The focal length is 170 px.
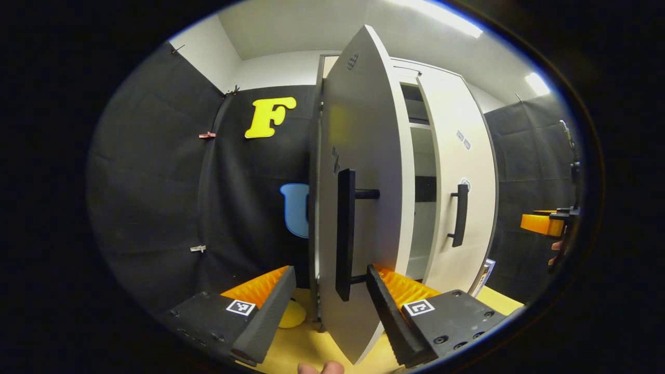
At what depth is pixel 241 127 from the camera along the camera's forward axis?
2.656ft

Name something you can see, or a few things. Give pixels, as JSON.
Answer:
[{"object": "wooden table", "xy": [311, 348]}]

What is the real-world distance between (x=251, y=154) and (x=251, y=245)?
1.867 ft

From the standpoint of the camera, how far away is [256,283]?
0.323ft

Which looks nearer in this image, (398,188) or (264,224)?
(398,188)

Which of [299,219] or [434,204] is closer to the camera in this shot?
[434,204]

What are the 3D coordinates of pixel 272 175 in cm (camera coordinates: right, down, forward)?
(-30.8, -8.3, 82.6)

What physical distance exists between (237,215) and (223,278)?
19.18 inches

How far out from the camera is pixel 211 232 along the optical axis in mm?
729

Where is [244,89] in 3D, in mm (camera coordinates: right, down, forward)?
(-614, -811, 850)

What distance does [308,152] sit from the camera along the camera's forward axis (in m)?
0.85

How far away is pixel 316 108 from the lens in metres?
0.36

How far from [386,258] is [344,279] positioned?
0.156 ft

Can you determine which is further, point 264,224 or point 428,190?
point 264,224

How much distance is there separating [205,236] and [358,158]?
0.95 meters

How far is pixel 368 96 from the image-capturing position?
172 mm

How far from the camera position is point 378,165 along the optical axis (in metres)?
0.16

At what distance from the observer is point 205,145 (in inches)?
28.24
